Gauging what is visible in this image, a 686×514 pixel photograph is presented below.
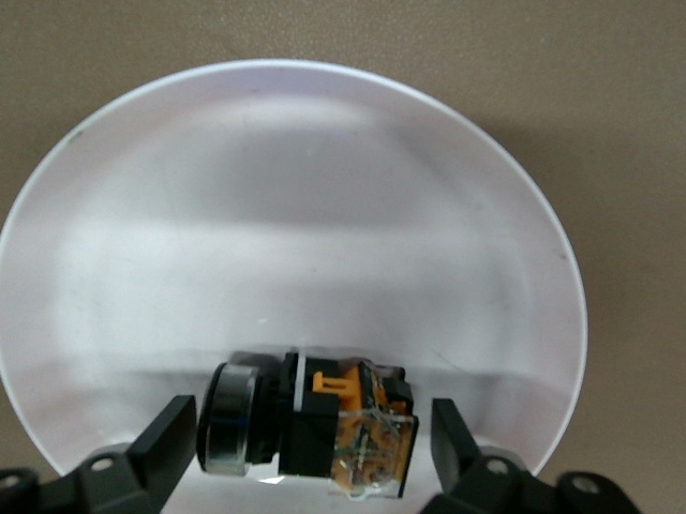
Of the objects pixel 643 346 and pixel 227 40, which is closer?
pixel 227 40

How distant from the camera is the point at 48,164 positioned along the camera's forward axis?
107 mm

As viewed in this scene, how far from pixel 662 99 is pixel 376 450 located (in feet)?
0.449

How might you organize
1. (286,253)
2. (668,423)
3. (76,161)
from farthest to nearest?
(668,423) → (286,253) → (76,161)

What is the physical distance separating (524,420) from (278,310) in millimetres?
95

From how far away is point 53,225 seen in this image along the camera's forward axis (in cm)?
12.4

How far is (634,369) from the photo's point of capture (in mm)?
152

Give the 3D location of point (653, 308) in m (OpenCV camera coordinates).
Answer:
(0.108, 0.018, 0.144)

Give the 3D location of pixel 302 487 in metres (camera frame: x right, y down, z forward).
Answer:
(-0.018, 0.094, 0.170)

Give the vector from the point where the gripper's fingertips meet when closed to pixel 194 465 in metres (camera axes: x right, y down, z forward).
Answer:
(-0.051, 0.024, 0.004)

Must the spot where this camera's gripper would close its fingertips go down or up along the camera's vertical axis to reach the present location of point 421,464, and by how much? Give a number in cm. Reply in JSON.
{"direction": "down", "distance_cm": 2.2}

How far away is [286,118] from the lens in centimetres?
11.9

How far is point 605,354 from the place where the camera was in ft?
0.494

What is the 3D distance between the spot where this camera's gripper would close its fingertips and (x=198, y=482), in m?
0.059

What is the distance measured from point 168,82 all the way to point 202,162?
0.095ft

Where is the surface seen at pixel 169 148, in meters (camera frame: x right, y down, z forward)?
(-0.052, -0.033, 0.122)

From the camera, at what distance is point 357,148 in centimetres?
12.4

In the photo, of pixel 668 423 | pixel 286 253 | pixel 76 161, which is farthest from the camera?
pixel 668 423

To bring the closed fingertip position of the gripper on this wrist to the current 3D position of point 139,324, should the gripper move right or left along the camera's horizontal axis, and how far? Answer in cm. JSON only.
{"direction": "left", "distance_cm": 6.2}

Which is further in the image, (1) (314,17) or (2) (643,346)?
(2) (643,346)

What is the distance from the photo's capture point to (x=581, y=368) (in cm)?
12.7

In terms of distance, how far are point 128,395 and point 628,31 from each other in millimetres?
203

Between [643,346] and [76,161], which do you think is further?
[643,346]

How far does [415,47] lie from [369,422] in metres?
0.113

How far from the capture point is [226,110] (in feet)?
0.382

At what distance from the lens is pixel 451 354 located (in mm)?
149

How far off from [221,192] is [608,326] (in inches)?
5.55
